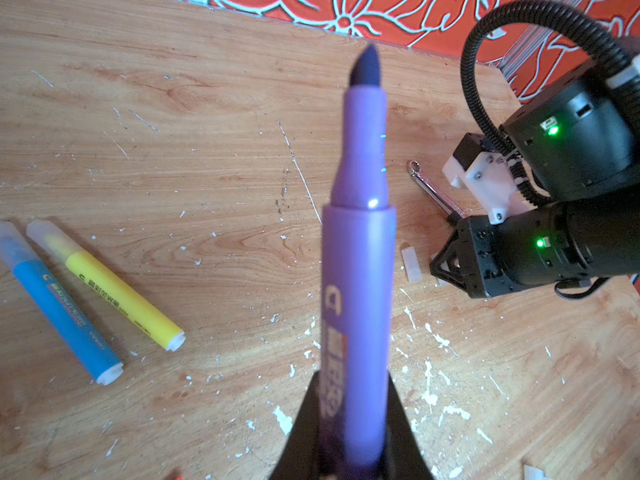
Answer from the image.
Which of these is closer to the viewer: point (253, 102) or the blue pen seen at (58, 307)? The blue pen seen at (58, 307).
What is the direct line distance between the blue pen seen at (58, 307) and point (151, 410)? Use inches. 3.6 inches.
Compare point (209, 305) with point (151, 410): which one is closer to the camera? Point (151, 410).
